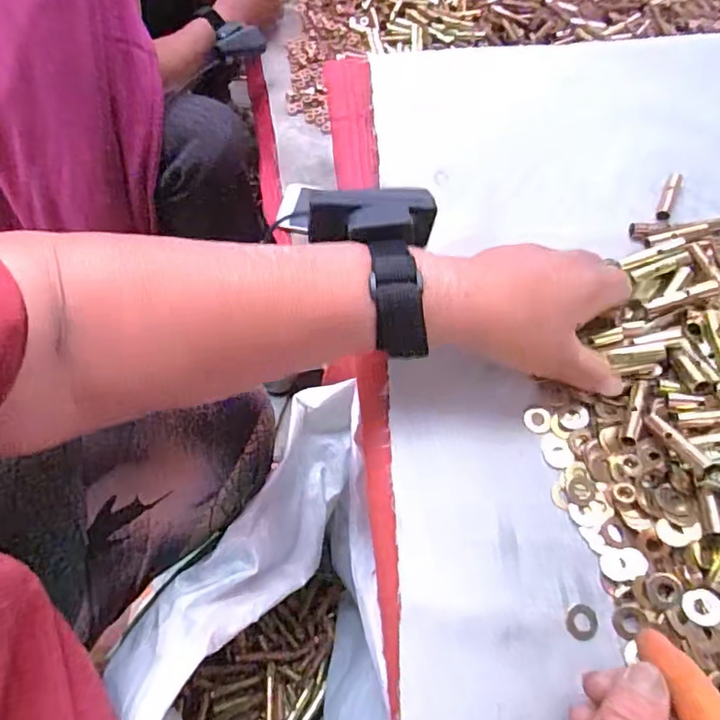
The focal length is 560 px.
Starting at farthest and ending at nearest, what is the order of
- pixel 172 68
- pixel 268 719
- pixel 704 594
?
pixel 172 68, pixel 268 719, pixel 704 594

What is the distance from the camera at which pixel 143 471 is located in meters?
0.357

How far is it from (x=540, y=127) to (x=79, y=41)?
0.540 m

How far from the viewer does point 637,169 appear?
1.405 ft

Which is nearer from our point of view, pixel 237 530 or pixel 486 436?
pixel 486 436

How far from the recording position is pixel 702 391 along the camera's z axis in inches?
12.06

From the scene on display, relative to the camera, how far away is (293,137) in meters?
0.729

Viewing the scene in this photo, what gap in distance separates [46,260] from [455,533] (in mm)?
249

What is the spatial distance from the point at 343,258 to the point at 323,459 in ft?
0.955

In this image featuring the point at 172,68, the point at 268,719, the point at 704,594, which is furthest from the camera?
the point at 172,68

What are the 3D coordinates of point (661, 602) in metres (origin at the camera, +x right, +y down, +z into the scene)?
(0.152, 0.122, 0.282)

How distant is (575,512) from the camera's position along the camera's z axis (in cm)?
31.0

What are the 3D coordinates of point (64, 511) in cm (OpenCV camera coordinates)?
(-18.2, 9.3, 34.4)

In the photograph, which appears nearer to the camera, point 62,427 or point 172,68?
point 62,427

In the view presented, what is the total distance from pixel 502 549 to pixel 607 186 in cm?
28.5

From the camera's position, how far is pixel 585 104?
1.478 feet

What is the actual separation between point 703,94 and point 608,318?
0.858 ft

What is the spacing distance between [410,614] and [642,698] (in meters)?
0.105

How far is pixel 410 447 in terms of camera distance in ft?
1.070

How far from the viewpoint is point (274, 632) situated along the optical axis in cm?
57.1

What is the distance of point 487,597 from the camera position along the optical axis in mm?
288

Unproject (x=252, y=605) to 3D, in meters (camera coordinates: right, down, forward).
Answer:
(-0.079, 0.180, 0.412)

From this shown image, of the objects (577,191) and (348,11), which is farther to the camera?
(348,11)
